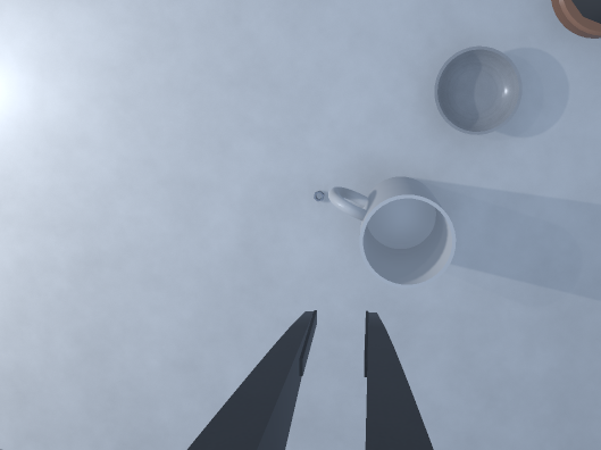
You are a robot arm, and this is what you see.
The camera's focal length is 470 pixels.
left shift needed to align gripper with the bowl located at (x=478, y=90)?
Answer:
no
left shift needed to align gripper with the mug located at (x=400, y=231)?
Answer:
no
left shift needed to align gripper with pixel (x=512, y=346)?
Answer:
no
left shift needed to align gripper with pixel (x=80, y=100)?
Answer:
yes
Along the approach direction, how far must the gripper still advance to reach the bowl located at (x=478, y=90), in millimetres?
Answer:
Close to 318 mm.
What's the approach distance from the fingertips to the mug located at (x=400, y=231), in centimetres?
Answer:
Roughly 32.0 cm ahead of the tips.
